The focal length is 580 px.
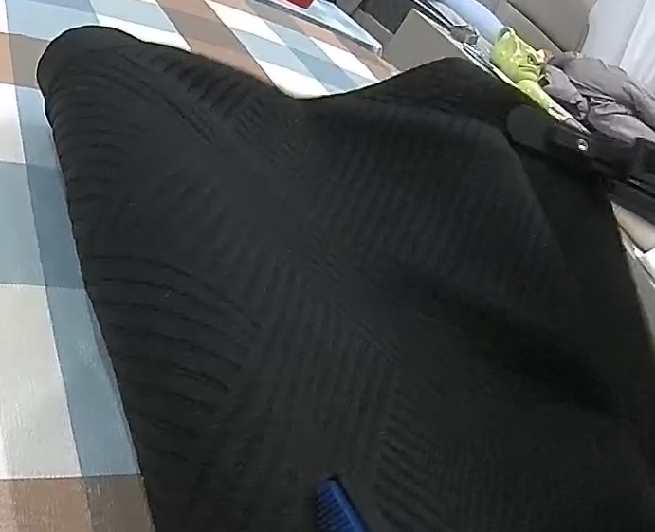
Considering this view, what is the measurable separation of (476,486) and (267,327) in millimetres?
105

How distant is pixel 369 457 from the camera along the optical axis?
18.0cm

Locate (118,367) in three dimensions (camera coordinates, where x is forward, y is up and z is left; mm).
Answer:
(160, -29, 60)

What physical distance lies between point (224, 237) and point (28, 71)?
183mm

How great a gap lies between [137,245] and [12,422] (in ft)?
0.214

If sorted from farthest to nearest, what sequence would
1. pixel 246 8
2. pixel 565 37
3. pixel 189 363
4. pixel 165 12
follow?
1. pixel 565 37
2. pixel 246 8
3. pixel 165 12
4. pixel 189 363

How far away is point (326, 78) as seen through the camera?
0.567 meters

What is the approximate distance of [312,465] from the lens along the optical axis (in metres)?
0.155

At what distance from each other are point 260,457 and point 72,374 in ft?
0.217

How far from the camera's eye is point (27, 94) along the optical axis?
262mm

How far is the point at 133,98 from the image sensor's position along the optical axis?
21.2cm

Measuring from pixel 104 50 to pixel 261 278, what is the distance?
12.4 cm

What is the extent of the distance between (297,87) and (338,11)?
4.139 feet

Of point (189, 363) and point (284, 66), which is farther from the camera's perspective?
point (284, 66)

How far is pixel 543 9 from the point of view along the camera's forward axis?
12.013 ft

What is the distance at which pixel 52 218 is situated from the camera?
0.208 metres

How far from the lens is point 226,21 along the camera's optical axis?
0.543 meters

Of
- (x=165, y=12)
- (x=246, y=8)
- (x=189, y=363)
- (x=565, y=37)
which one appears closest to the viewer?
(x=189, y=363)

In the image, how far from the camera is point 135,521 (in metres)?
0.143

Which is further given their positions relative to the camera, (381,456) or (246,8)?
(246,8)

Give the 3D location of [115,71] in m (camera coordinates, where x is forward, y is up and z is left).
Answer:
(0.218, 0.081, 0.081)

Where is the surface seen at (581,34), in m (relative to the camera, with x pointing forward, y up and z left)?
(4.084, 1.797, -2.127)

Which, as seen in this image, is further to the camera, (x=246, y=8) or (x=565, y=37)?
(x=565, y=37)
